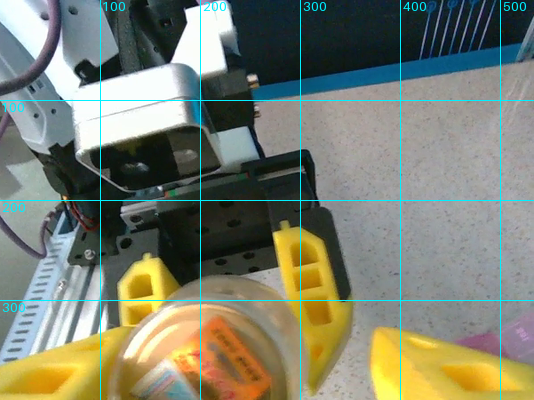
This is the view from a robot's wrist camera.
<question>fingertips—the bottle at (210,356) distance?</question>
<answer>25 mm</answer>
